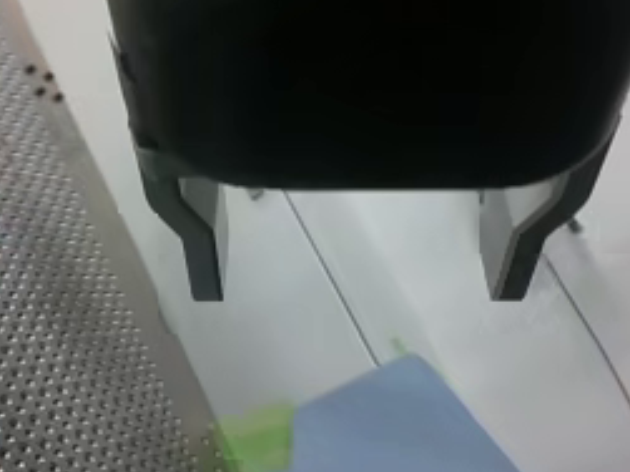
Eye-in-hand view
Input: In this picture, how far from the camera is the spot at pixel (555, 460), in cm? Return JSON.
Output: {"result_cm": 124.7}
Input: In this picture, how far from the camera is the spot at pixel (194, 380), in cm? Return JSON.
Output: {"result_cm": 79.7}
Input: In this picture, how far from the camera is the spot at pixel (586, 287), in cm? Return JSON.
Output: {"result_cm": 125.1}
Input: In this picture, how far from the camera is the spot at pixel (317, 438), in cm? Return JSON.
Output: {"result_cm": 101.3}
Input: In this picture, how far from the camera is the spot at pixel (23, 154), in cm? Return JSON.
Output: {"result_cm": 76.3}
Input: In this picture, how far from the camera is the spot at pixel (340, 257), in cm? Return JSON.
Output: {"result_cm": 126.4}
